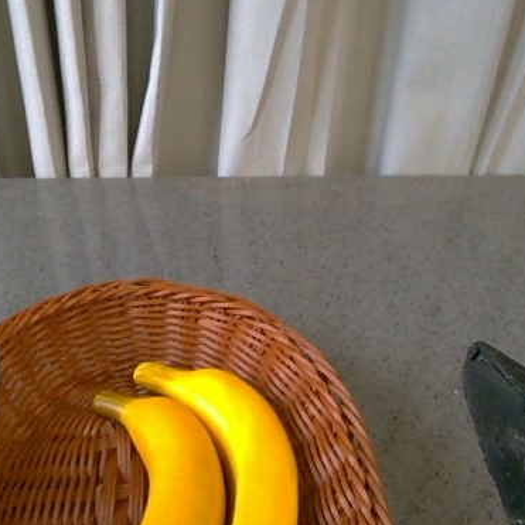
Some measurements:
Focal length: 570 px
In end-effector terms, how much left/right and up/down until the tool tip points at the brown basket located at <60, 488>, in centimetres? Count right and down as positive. [-8, +21]
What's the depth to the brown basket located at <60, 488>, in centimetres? 31
